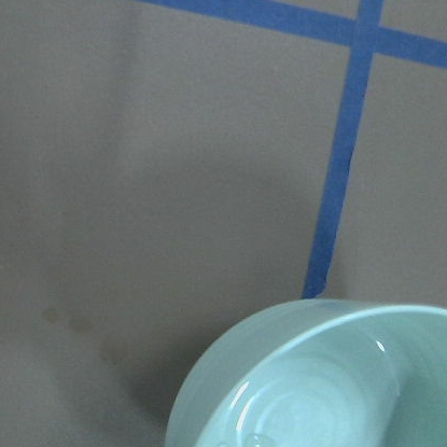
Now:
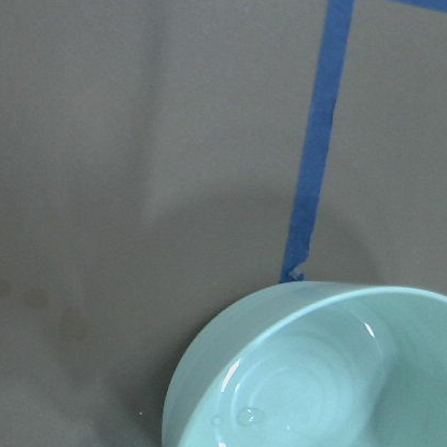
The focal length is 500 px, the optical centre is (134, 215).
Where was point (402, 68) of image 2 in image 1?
[413, 120]
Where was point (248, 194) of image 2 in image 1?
[272, 232]
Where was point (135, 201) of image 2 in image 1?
[171, 238]
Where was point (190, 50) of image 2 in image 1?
[224, 103]
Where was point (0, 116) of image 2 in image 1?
[54, 161]
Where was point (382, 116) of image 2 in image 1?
[395, 163]
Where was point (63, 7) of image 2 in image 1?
[112, 65]
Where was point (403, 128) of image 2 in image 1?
[413, 174]
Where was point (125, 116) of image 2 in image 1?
[164, 162]
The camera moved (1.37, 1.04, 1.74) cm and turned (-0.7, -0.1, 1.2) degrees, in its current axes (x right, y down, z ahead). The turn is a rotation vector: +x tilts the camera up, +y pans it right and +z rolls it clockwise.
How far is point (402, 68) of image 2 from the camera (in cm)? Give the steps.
Match in image 1: (413, 120)
Lens distortion: small
Corrected for the turn = (413, 120) rotated by (0.7, 0.1, -1.2) degrees = (413, 108)
Parallax in y = 108 - 68 = 40 px
Pixels from centre = 108 - 215 = -107 px
Depth = (focal length × move down - pixels from centre × move ahead) / parallax = (500 × 1.04 - (-107) × 1.74) / 40 = (520 - (-186.18)) / 40 = 706.18 / 40 = 17.7 cm
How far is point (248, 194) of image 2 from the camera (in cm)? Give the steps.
Match in image 1: (272, 232)
Lens distortion: small
Corrected for the turn = (272, 232) rotated by (0.7, 0.1, -1.2) degrees = (273, 223)
Parallax in y = 223 - 194 = 29 px
Pixels from centre = 223 - 215 = 8 px
Depth = (focal length × move down - pixels from centre × move ahead) / parallax = (500 × 1.04 - 8 × 1.74) / 29 = (520 - 13.92) / 29 = 506.08 / 29 = 17.5 cm
